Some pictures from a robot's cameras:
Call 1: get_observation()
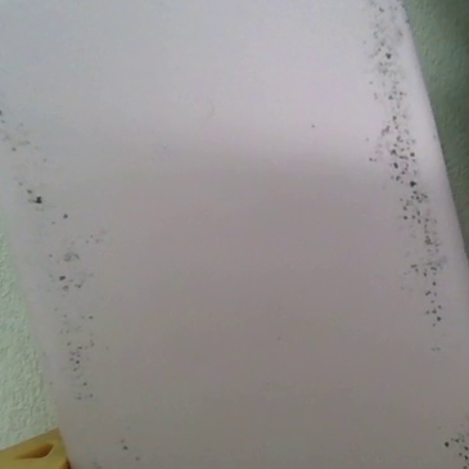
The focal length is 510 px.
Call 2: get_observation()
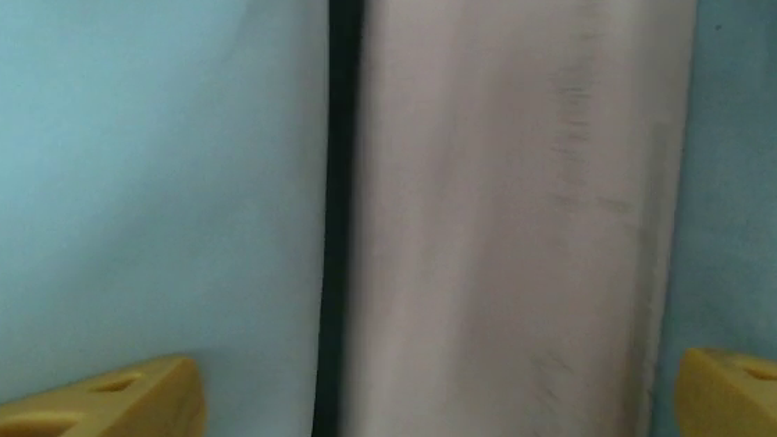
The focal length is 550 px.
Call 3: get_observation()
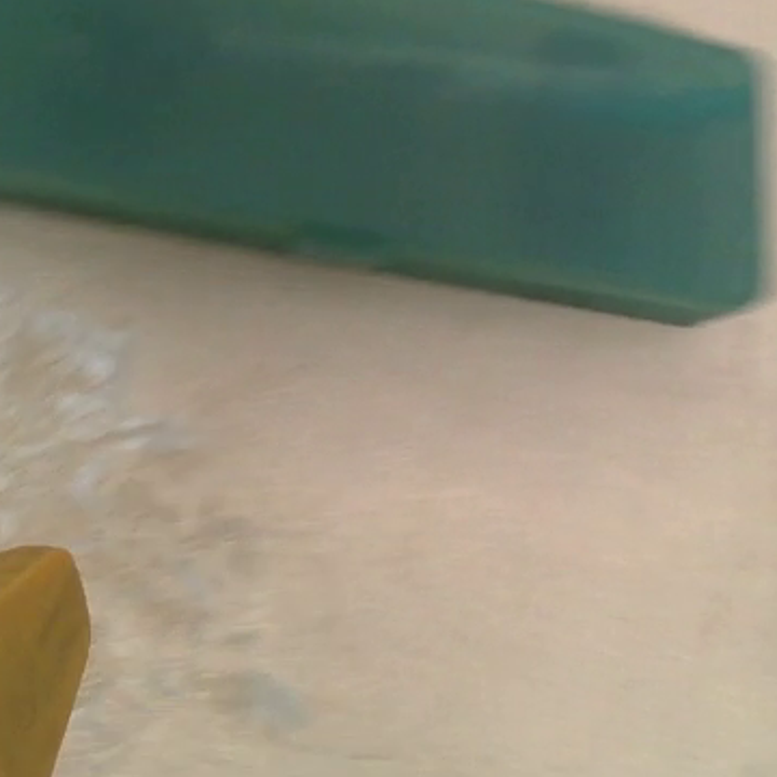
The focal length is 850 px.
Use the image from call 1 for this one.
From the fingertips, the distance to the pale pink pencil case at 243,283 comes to 4 cm.
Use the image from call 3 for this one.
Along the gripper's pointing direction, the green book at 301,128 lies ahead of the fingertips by 10 cm.
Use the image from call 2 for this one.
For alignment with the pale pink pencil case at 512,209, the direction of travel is right.
